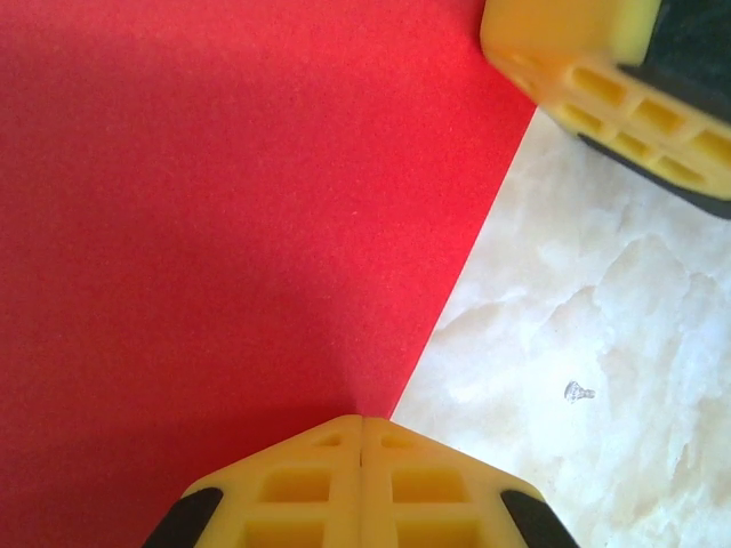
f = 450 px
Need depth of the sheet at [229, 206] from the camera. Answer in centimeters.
That's 7.6 centimeters.
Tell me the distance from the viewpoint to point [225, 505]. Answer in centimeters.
Depth: 6.0 centimeters.
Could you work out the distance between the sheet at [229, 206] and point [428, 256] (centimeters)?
Somewhere around 4.4 centimeters.
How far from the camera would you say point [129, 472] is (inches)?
Point [129, 472] sits about 2.9 inches away.
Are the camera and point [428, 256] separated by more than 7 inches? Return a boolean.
false
